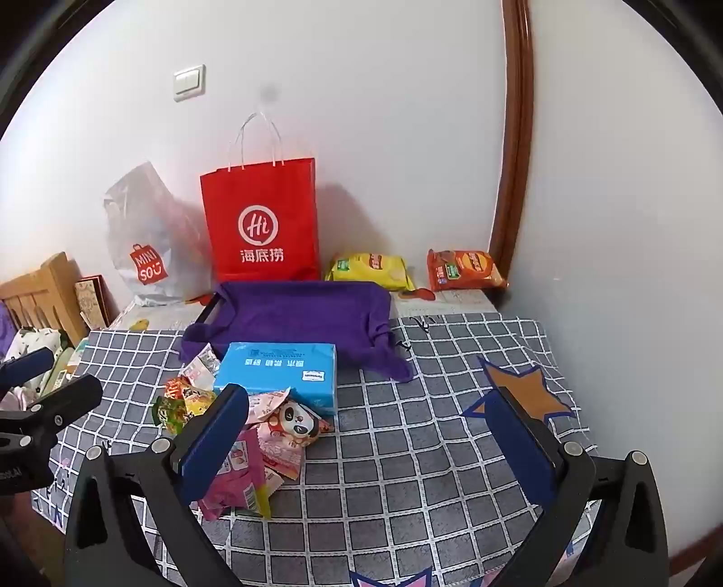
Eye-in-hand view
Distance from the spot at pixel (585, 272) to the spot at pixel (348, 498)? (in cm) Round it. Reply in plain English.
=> distance from the spot at pixel (348, 498) to the spot at pixel (585, 272) is roughly 54 cm
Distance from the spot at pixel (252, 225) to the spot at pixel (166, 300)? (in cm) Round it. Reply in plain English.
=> distance from the spot at pixel (166, 300) to the spot at pixel (252, 225) is roughly 28 cm
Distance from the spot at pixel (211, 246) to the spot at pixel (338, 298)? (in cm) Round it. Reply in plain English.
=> distance from the spot at pixel (338, 298) to the spot at pixel (211, 246) is roughly 30 cm
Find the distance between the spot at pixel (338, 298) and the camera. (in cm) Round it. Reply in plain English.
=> The spot at pixel (338, 298) sits 55 cm from the camera.
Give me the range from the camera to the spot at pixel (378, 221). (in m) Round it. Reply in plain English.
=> In this image, the depth of the spot at pixel (378, 221) is roughly 0.66 m.
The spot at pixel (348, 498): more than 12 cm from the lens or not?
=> yep
